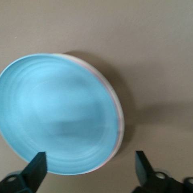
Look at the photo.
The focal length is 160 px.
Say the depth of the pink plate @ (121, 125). 21.4 centimeters.
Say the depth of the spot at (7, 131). 27.3 centimeters.
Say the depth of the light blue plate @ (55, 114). 25.5 centimeters.
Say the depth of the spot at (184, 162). 22.6 centimeters.
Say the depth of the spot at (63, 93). 23.8 centimeters.
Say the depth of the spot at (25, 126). 27.4 centimeters.
